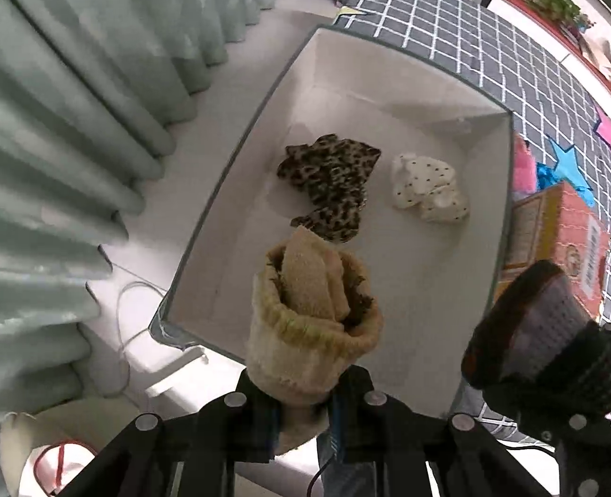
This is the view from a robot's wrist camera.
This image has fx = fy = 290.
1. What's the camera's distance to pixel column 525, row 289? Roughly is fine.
Pixel column 525, row 289 sits about 3 inches away.
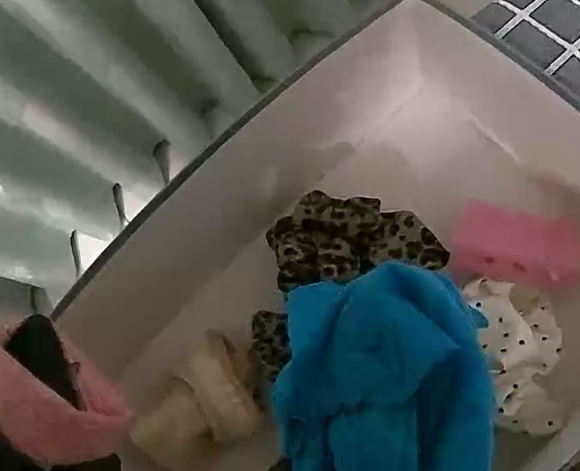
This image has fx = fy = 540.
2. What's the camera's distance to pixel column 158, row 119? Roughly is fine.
Pixel column 158, row 119 sits about 35 inches away.
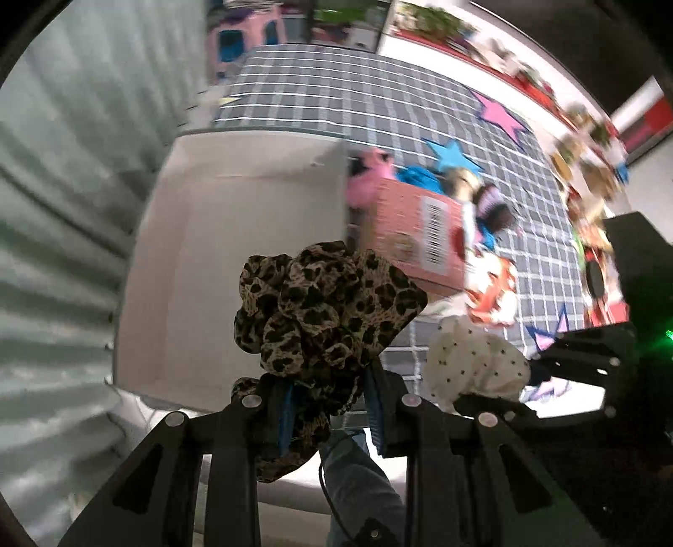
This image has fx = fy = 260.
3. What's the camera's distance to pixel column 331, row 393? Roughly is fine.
Pixel column 331, row 393 sits about 4 inches away.
